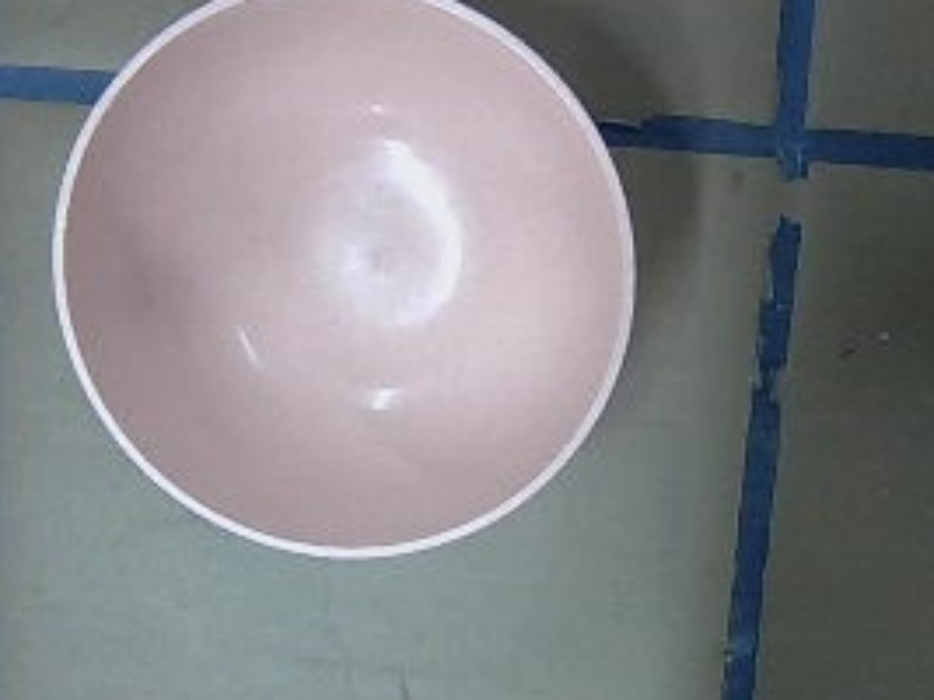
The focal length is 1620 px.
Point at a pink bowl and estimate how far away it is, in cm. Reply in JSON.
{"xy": [348, 229], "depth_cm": 47.3}
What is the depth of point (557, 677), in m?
0.509
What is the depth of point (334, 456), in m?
0.469
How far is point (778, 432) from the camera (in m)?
0.493
